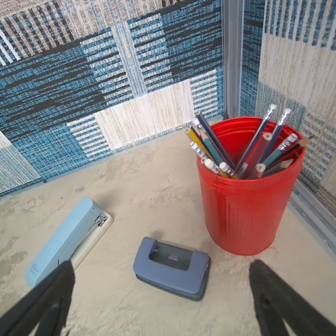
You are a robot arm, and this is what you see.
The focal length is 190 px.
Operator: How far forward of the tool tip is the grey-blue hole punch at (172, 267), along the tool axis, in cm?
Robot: 12.3 cm
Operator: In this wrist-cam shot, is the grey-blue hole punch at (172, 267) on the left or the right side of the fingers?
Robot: right
